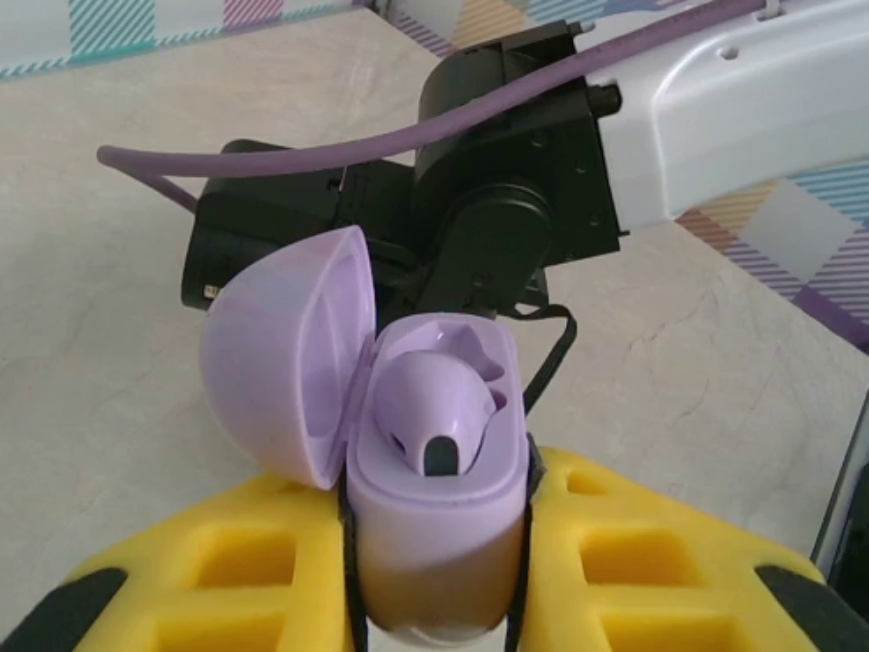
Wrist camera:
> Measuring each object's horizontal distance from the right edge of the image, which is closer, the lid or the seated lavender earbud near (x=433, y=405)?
the seated lavender earbud
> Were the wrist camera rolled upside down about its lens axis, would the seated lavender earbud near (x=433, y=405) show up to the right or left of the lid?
left
